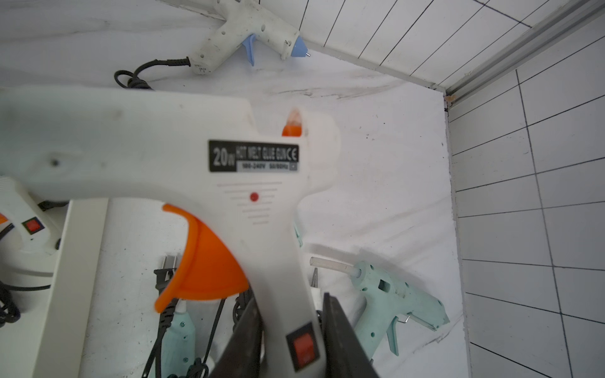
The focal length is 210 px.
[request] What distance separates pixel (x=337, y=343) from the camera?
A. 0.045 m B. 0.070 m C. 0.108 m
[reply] B
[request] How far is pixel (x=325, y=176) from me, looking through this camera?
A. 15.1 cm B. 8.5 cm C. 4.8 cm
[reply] B
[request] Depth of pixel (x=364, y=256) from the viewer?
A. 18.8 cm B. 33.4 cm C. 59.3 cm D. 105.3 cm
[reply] B
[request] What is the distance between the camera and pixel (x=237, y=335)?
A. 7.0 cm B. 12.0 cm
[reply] A
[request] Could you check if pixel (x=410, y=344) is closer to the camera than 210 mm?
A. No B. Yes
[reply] A
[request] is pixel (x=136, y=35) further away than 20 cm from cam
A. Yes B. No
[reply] A
